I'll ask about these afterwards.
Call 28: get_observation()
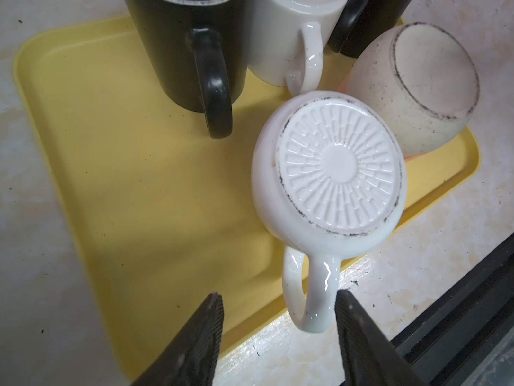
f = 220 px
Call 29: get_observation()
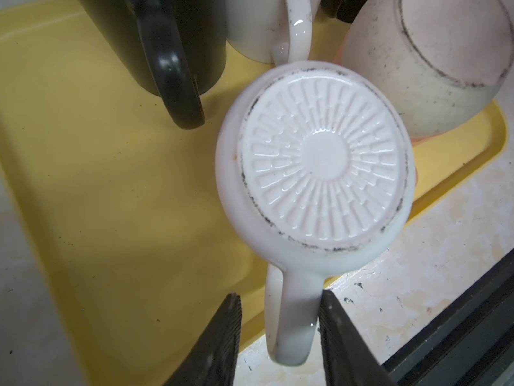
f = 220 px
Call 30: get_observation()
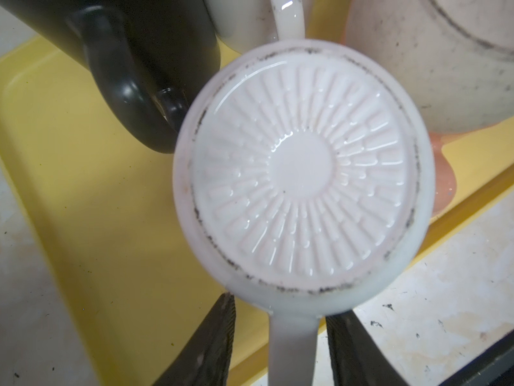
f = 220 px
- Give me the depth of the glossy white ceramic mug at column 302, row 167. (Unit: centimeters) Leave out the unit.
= 7.3
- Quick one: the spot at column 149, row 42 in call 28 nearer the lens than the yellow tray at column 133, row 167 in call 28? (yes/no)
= yes
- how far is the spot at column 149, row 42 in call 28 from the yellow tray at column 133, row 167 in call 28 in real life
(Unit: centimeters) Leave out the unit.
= 8.8
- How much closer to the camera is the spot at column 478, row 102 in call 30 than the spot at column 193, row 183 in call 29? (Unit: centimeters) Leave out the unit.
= 10.2
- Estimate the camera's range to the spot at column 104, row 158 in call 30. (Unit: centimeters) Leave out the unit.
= 17.0
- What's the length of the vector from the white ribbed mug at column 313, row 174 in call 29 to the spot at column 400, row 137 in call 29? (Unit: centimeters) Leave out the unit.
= 4.4
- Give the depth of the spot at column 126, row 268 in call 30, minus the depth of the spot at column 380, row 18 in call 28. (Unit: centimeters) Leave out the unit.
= -2.8
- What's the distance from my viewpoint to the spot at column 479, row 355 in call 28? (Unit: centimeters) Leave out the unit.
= 19.1
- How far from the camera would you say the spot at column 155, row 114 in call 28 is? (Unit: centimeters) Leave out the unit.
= 19.4
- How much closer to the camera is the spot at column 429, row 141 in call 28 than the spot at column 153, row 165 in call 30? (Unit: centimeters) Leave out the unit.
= 3.5
